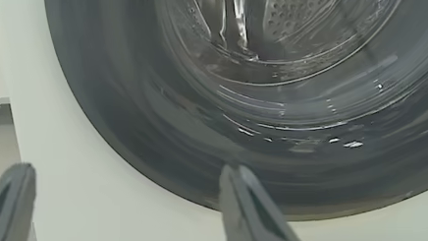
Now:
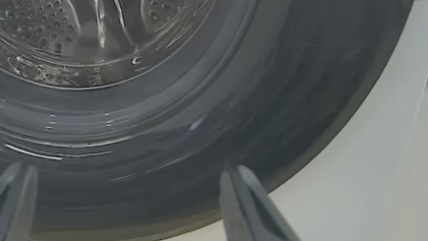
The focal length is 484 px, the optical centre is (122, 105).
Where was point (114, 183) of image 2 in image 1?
[338, 161]
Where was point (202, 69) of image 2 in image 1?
[407, 63]
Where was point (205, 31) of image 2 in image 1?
[410, 31]
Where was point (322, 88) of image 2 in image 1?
out of view
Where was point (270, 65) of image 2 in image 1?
out of view
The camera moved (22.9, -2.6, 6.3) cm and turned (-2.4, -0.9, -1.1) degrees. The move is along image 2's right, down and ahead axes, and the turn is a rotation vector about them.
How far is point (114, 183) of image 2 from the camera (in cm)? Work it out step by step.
In image 1: (338, 161)
Lens distortion: small
Corrected for the turn = (338, 161) rotated by (2.4, 0.9, 1.1) degrees = (345, 145)
Shift in x = 345 - 114 = 231 px
Pixels from centre = 345 - 122 = 223 px
Depth = (focal length * move right - pixels from centre * move ahead) / shift = (484 * 22.9 - 223 * 6.3) / 231 = (11083.6 - 1404.9) / 231 = 9678.7 / 231 = 41.9 cm
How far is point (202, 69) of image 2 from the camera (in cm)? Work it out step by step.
In image 1: (407, 63)
Lens distortion: small
Corrected for the turn = (407, 63) rotated by (2.4, 0.9, 1.1) degrees = (420, 48)
Shift in x = 420 - 202 = 218 px
Pixels from centre = 420 - 122 = 298 px
Depth = (focal length * move right - pixels from centre * move ahead) / shift = (484 * 22.9 - 298 * 6.3) / 218 = (11083.6 - 1877.4) / 218 = 9206.2 / 218 = 42.2 cm
